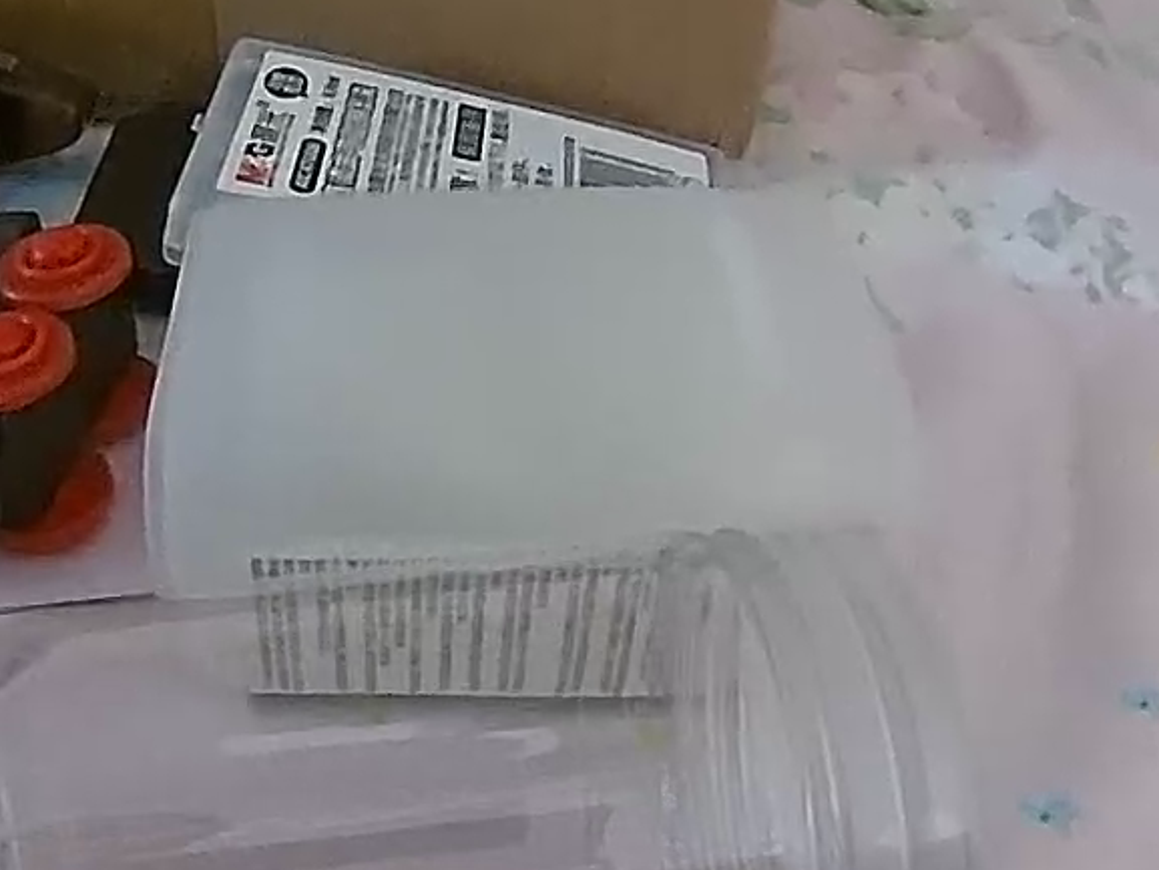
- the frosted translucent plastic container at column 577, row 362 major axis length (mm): 83
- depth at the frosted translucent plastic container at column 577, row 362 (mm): 163
